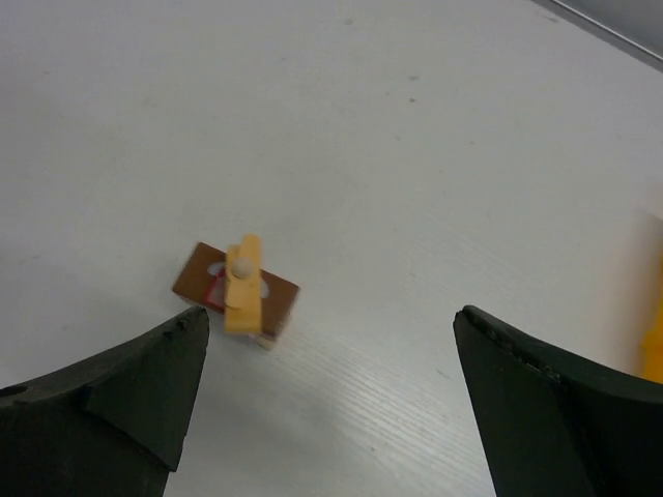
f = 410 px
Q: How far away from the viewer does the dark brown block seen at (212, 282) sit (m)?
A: 0.207 m
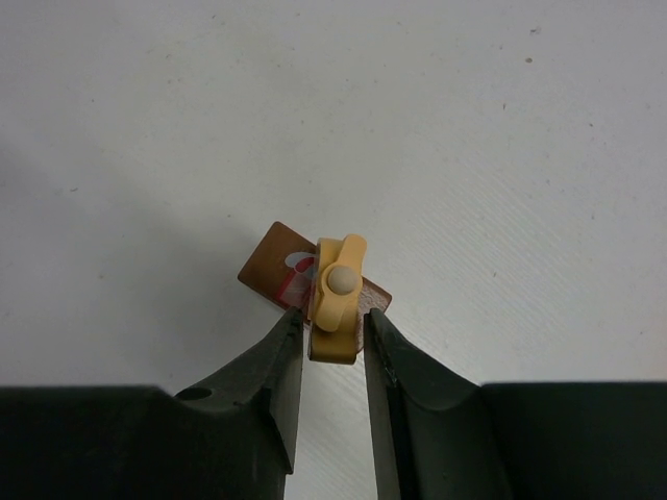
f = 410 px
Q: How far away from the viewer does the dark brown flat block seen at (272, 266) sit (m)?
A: 0.167 m
